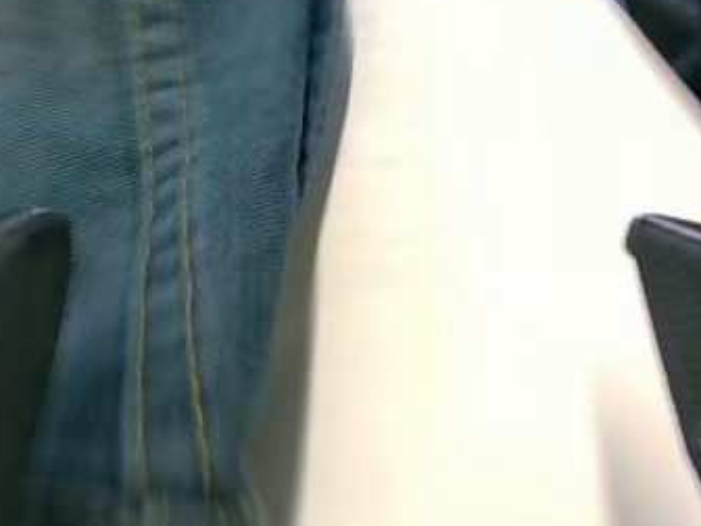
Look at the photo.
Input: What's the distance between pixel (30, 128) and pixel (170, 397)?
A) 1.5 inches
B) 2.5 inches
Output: B
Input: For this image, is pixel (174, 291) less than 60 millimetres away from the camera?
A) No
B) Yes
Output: A
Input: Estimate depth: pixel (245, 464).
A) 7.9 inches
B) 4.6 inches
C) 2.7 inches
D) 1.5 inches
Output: B
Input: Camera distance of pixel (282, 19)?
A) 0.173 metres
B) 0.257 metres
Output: A
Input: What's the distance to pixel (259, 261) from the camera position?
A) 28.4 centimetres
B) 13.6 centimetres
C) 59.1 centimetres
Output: B
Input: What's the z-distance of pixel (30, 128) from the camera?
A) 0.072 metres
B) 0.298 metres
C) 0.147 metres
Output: C
